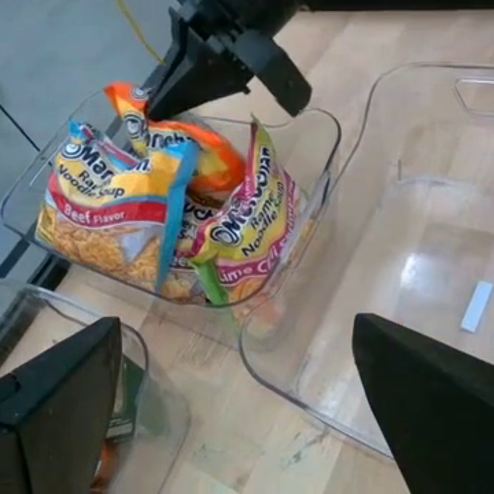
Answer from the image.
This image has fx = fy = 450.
[request] Could you estimate how far the orange packet @ (124, 100) is from the fingertips of the gripper in centimetres?
[reply] Roughly 30 centimetres.
